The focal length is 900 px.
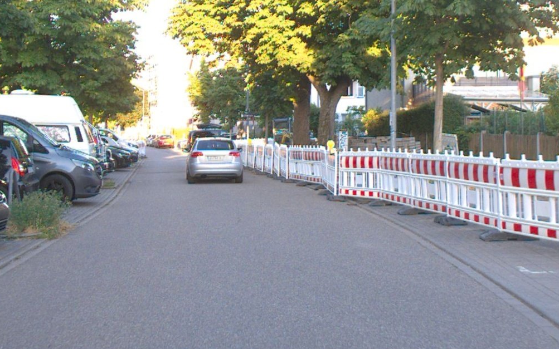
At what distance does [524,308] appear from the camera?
7.74 m

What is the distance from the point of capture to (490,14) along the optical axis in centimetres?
1989

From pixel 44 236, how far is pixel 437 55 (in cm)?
1137

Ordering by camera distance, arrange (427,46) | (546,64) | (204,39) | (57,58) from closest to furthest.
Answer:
(427,46)
(57,58)
(204,39)
(546,64)

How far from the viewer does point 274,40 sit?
115 ft

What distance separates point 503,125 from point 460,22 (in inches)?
392

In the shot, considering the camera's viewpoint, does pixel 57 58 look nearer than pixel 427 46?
No

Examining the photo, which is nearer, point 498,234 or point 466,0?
point 498,234

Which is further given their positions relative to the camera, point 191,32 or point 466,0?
point 191,32

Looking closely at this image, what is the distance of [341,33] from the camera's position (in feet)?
105

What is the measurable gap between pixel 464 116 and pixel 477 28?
49.4ft

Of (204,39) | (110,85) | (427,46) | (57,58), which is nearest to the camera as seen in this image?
(427,46)

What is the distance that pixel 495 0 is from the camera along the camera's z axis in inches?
746

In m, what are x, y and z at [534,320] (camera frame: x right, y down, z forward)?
(2.06, 1.13, 7.30)

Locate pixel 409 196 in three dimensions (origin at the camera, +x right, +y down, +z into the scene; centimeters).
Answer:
(250, 41, 1730)

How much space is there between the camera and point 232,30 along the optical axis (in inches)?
1581

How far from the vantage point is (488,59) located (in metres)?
22.4

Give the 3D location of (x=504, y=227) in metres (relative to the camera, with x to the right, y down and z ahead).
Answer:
(3.16, 0.71, 12.65)

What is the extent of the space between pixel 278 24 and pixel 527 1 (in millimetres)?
15944

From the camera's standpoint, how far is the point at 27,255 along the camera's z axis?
1130cm

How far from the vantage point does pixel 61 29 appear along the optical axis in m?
25.2

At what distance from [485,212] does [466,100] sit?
98.6ft

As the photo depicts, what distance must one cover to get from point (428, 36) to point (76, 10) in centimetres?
1025
